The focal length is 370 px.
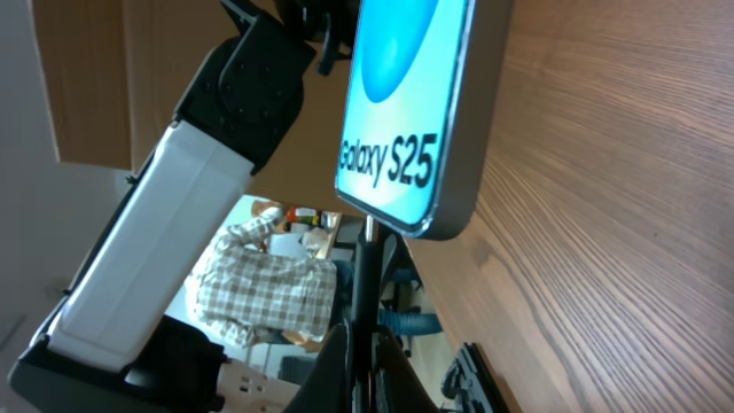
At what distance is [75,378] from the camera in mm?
237

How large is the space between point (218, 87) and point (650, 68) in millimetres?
380

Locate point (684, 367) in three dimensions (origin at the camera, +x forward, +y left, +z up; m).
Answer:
(0.282, -0.246, -0.124)

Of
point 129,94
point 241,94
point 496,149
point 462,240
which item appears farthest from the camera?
point 129,94

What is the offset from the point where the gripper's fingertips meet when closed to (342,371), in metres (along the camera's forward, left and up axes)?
(-0.026, 0.004, 0.004)

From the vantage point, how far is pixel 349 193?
10.2cm

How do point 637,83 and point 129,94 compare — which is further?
point 129,94

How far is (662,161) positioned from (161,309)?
41.6cm

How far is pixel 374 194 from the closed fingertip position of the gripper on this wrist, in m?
0.04

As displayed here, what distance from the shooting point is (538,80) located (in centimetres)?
49.1

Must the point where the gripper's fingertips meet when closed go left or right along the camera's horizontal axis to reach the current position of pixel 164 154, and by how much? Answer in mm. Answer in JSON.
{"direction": "left", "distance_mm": 115}

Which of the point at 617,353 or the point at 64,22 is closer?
the point at 617,353

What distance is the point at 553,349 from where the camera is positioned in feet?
1.32

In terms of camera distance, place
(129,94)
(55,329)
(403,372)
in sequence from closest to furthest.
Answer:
(403,372) < (55,329) < (129,94)

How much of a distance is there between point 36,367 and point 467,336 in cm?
49.7

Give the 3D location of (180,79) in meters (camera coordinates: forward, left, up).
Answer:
(0.691, 0.342, 0.236)

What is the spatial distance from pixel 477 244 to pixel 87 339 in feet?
1.59

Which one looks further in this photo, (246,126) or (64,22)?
(64,22)

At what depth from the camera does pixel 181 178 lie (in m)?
0.22

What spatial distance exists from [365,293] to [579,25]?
0.49 metres

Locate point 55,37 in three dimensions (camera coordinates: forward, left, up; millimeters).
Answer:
(629, 525, 288)

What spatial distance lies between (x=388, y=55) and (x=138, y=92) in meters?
0.76

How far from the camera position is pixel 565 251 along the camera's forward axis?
0.41 meters

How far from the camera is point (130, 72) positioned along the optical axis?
0.67 m

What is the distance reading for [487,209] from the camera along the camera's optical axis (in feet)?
1.83

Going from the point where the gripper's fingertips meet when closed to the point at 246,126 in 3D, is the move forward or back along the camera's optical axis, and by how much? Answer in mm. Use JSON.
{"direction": "forward", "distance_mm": 124}

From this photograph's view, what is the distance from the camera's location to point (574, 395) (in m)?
0.37
